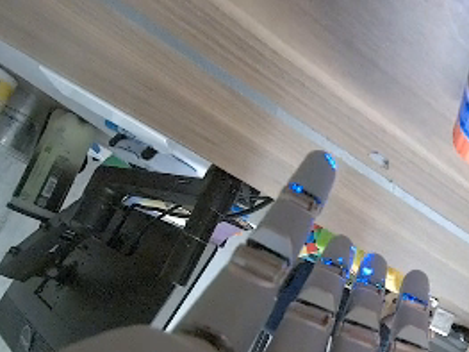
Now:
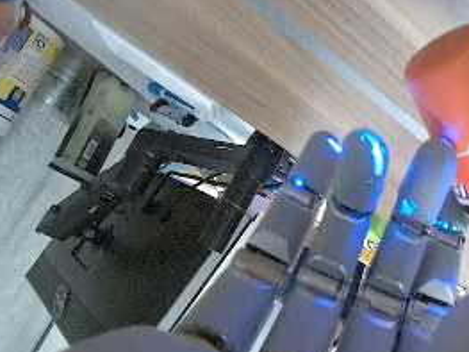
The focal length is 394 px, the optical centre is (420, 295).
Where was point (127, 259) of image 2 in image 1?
[93, 296]
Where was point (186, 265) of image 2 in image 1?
[151, 298]
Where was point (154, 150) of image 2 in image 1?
[113, 188]
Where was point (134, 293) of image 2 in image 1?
[101, 330]
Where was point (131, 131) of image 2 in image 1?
[92, 164]
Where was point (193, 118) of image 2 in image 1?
[153, 151]
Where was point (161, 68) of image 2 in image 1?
[113, 110]
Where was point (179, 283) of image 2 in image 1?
[146, 316]
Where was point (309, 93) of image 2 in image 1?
[254, 133]
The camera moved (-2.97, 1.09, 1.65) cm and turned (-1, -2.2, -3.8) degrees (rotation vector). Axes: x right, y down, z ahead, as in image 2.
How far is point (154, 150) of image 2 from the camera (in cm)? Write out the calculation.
Match in image 1: (113, 188)
Lens distortion: small, but non-square pixels can throw off triangulation
Depth by eye ≈ 62.0 cm
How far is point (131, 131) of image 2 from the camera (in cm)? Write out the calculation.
Match in image 1: (92, 164)
Lens distortion: small, but non-square pixels can throw off triangulation
Depth by eye ≈ 95.0 cm
